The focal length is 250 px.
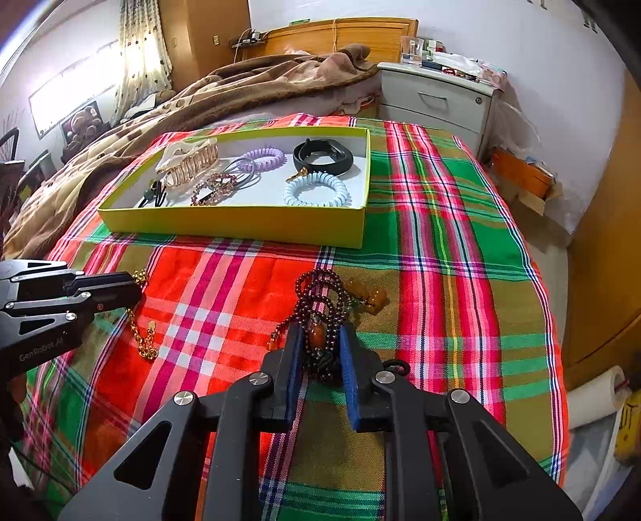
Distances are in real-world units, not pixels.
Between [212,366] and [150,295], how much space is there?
0.079 meters

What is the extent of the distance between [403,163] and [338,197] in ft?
0.345

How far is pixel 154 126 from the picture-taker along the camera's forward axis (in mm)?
440

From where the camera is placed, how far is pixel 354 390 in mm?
71

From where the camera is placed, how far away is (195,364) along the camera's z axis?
0.392 ft

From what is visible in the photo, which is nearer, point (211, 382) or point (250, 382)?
point (250, 382)

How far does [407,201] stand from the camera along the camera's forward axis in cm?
19.4

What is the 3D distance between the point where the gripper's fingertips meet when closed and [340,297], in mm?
26

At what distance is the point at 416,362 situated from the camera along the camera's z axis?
11.4 centimetres

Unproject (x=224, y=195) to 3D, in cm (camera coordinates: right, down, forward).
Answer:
(-8.9, -6.9, 21.4)

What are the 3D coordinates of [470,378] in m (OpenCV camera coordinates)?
(0.081, 0.058, 0.104)

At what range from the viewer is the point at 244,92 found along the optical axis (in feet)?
1.748

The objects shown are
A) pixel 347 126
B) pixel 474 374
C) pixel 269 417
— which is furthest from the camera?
pixel 347 126

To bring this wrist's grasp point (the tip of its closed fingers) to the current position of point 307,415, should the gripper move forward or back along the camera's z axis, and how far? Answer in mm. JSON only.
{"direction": "back", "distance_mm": 27}

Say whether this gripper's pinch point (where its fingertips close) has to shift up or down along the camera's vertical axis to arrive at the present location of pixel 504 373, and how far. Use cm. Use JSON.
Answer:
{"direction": "down", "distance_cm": 2.3}

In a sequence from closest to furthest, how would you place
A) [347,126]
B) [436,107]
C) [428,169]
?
[428,169]
[347,126]
[436,107]

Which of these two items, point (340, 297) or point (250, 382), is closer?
point (250, 382)

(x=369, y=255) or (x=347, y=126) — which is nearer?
(x=369, y=255)

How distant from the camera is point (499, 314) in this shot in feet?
0.407

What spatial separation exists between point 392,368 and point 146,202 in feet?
0.966

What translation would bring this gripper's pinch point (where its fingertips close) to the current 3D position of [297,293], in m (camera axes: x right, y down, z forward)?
(-0.014, -0.022, 0.016)

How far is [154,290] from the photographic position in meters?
0.152

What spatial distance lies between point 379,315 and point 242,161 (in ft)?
0.739

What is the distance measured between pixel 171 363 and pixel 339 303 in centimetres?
10.7

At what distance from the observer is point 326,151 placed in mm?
248

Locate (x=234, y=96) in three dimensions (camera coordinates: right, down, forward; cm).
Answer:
(-23.1, -47.1, 52.4)

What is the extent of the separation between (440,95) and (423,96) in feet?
0.200
